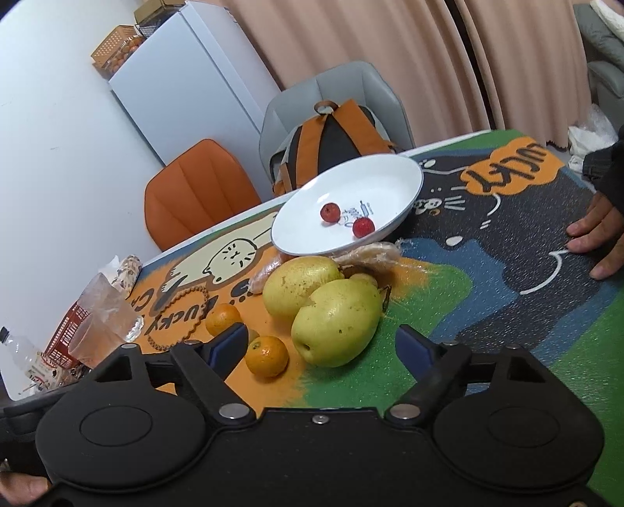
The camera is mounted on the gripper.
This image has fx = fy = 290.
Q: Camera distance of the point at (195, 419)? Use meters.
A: I'd say 0.051 meters.
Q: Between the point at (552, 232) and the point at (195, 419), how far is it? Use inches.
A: They're about 11.9 inches apart.
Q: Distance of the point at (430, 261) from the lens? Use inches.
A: Maybe 10.6 inches.
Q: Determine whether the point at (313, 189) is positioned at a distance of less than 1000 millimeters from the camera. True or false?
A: True.
